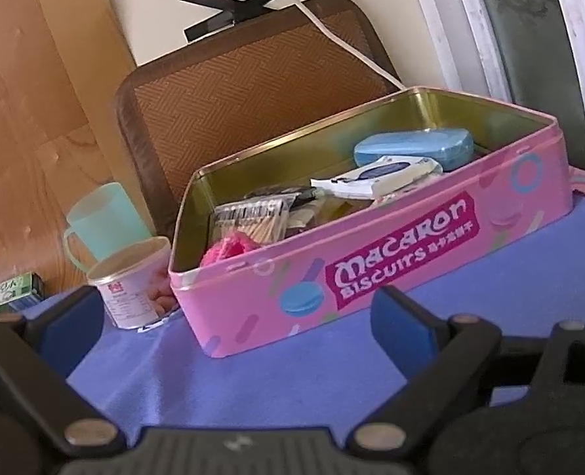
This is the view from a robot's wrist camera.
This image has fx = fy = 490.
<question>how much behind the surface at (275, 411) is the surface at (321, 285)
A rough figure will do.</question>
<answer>5 cm.</answer>
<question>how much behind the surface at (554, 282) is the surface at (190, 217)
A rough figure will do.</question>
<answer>18 cm.</answer>
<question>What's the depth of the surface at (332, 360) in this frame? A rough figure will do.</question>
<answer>29 cm.</answer>
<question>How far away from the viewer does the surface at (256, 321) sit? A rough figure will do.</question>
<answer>32 cm.</answer>
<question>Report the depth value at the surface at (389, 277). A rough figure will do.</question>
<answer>32 cm.</answer>
